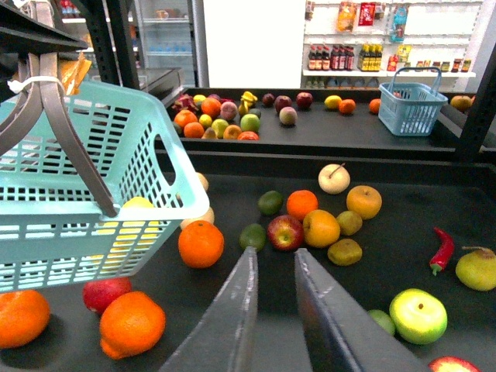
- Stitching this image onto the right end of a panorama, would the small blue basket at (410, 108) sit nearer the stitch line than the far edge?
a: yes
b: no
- b: no
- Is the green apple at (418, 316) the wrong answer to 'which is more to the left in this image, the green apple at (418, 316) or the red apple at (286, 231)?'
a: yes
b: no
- a: yes
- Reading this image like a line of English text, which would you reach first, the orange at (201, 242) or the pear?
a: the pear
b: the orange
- b: the orange
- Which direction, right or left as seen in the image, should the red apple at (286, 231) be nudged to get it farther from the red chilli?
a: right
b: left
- b: left
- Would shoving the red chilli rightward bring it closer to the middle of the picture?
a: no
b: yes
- a: no
